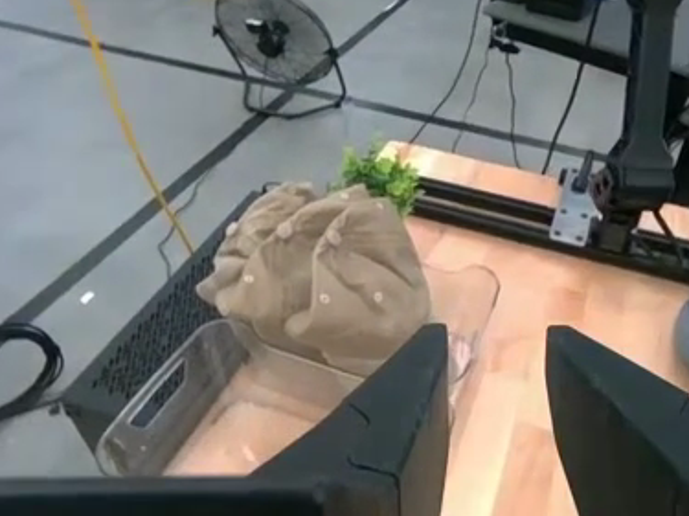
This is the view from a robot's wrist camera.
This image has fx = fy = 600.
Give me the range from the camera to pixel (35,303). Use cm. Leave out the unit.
198.3
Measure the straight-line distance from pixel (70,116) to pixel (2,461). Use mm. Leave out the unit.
1796
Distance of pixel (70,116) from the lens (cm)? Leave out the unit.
289.1
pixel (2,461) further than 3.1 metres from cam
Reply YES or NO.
NO
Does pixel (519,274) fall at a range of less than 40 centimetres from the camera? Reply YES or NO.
NO
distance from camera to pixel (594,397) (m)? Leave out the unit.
0.075
